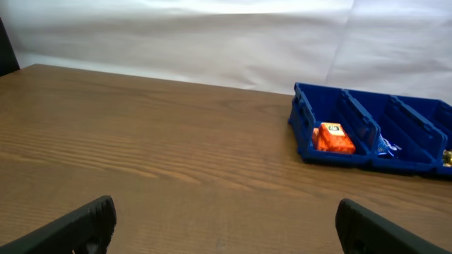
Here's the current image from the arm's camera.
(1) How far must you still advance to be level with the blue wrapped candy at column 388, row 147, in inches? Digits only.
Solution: 11.2
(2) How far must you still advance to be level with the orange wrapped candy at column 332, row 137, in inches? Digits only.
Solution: 10.3
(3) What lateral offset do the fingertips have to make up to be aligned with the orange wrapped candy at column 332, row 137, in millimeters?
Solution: right: 164
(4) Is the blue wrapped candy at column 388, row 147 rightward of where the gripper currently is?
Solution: Yep.
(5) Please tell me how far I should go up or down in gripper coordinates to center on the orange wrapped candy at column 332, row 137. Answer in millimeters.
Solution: down: 105
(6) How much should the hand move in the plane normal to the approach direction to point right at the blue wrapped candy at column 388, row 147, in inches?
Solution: right: 10.7 and down: 5.2
